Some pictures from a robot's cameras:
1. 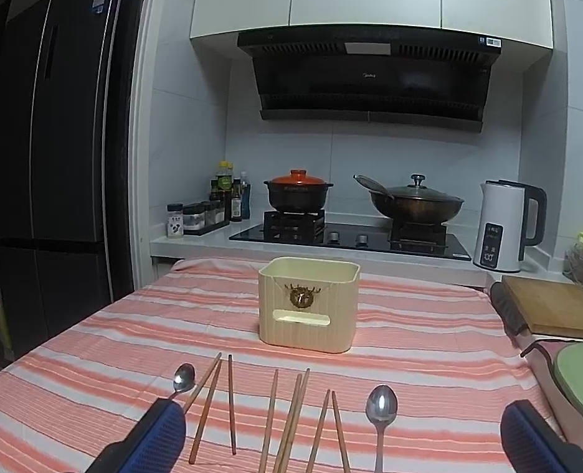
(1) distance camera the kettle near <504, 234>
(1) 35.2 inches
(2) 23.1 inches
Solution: 1
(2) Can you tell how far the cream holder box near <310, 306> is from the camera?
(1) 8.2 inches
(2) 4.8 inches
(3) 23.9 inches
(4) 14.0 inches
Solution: 3
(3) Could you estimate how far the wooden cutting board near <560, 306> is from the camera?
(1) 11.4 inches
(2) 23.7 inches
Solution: 2
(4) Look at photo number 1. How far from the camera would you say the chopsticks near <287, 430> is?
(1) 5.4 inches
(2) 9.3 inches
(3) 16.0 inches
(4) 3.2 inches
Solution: 3
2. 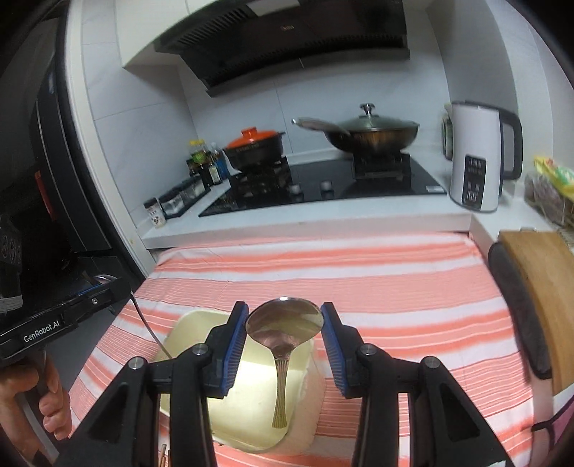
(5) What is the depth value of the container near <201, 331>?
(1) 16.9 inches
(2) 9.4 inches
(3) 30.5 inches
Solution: 2
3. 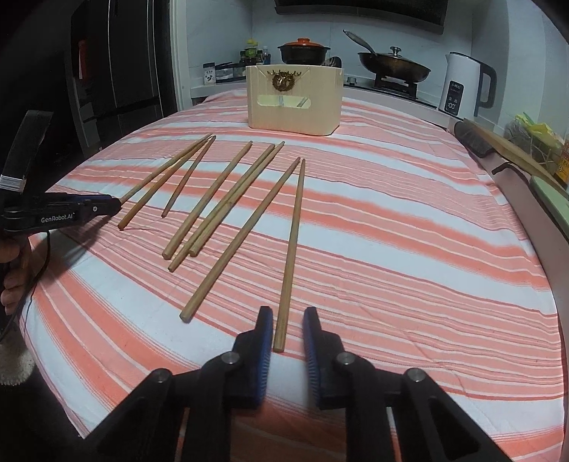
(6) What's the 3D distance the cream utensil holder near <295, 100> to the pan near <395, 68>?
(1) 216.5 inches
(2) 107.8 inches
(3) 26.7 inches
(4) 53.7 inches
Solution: 3
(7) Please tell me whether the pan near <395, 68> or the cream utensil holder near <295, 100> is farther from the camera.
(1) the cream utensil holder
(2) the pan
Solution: 2
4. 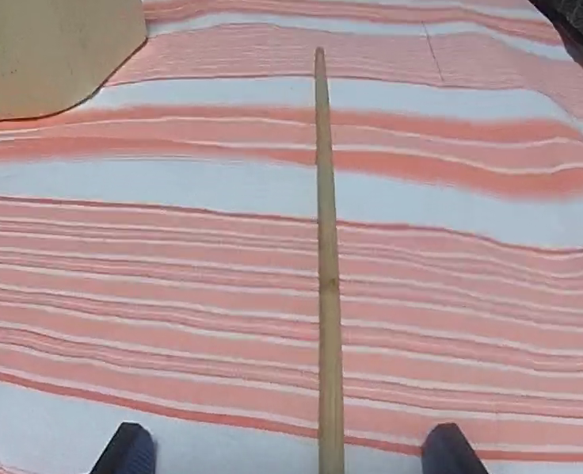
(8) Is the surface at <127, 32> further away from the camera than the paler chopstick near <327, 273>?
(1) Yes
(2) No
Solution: 1
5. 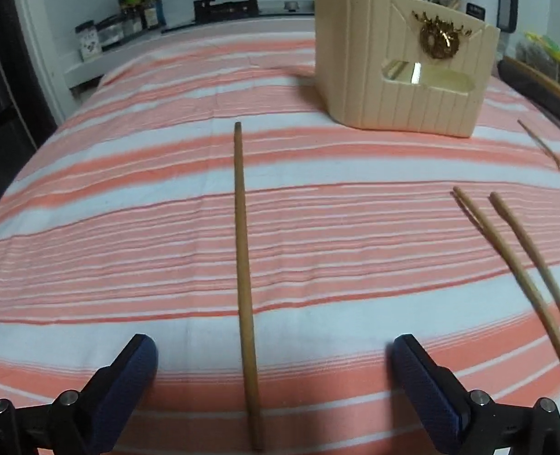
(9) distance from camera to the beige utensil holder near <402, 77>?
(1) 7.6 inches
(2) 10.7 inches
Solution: 1
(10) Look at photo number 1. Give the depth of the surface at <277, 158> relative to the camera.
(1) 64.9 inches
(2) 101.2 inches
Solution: 1
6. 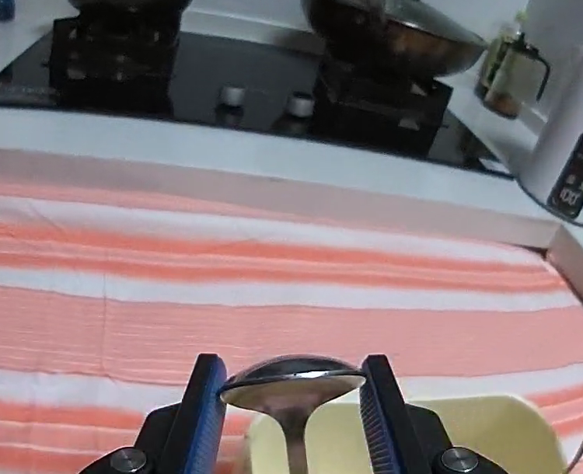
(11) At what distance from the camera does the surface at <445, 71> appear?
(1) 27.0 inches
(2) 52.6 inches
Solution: 1
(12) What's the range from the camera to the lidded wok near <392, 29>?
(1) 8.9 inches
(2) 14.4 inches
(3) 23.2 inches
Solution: 3
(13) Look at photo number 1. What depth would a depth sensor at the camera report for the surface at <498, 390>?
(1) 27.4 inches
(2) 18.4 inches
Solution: 2
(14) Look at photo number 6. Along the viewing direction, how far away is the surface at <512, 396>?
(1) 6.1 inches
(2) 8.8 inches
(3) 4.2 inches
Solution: 2
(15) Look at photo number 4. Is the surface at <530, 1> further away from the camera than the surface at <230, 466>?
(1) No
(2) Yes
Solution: 2
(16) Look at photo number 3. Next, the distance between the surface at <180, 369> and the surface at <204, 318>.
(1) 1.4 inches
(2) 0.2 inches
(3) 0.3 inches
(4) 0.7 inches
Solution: 1
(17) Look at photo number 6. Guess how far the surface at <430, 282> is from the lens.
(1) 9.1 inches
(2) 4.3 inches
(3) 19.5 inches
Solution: 3
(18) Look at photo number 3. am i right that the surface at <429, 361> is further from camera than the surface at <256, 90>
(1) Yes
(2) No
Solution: 2
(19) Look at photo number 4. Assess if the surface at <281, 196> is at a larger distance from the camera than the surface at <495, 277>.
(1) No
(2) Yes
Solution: 2
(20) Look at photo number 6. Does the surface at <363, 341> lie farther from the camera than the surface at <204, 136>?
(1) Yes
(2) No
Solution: 2
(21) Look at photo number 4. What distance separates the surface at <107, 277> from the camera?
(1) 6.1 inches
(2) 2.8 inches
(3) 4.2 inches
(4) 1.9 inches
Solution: 1
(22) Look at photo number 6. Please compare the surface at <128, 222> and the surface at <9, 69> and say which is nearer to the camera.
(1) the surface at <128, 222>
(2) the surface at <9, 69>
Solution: 1
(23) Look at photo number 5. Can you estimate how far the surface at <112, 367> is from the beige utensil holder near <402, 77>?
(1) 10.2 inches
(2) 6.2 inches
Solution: 1
